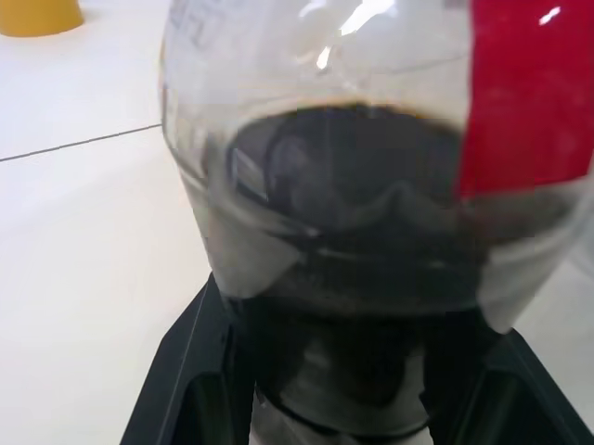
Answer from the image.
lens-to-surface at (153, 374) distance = 2.4 inches.
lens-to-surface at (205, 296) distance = 2.9 inches.
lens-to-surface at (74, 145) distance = 8.0 inches.
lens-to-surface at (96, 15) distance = 14.2 inches.
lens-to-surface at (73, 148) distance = 7.9 inches.
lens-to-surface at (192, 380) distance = 2.4 inches.
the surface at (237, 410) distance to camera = 2.7 inches.
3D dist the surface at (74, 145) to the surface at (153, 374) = 7.4 inches.
